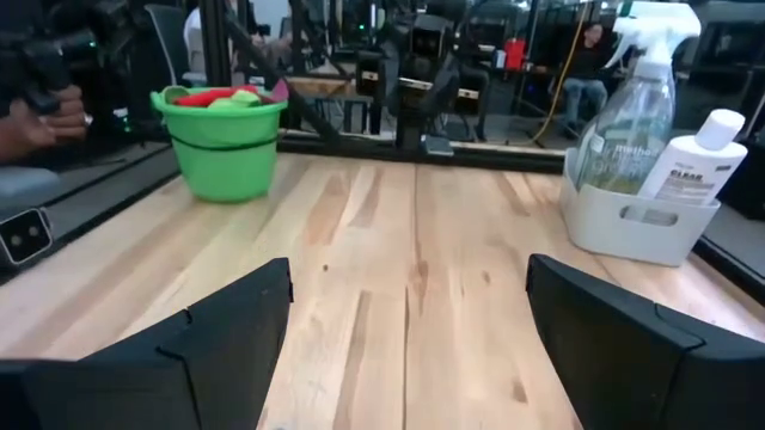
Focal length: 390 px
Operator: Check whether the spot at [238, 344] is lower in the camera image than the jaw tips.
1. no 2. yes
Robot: 2.
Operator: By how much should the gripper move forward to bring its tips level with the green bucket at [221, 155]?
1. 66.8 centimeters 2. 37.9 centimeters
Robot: 2.
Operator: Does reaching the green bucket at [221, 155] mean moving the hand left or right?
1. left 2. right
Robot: 1.
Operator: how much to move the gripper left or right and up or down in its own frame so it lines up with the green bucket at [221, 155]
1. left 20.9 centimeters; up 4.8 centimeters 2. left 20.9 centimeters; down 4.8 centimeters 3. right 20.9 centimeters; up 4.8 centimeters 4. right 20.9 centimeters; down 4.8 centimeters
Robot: 2.
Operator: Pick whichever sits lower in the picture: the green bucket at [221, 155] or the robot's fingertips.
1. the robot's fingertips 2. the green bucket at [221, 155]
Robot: 1.
